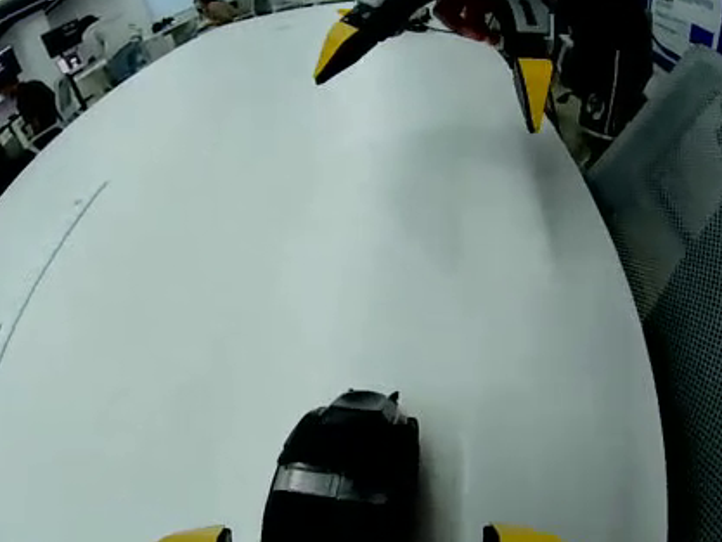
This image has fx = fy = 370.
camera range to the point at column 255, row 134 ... 41.3 cm
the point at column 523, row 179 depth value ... 30.1 cm
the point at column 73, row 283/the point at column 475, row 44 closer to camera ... the point at column 73, row 283
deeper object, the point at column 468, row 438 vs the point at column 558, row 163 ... the point at column 558, row 163
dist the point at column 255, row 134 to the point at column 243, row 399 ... 33.1 cm
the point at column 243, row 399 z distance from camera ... 19.4 cm
